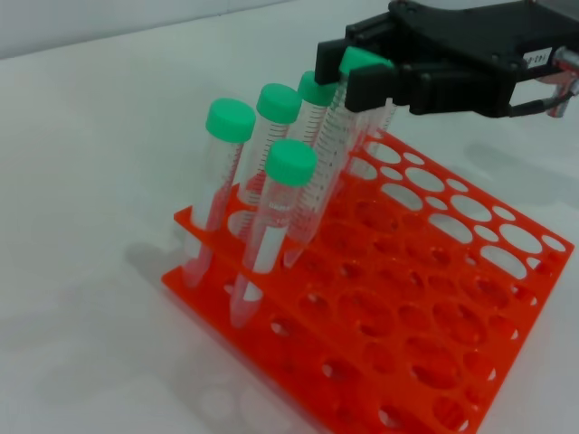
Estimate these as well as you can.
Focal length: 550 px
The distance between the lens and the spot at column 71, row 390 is twenty-four centimetres.
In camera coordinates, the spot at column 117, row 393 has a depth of twenty-five centimetres.
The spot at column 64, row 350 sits twenty-five centimetres from the camera.
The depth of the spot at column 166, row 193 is thirty-six centimetres.
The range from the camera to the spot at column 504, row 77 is twenty-three centimetres.
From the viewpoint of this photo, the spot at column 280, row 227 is twenty-four centimetres away.
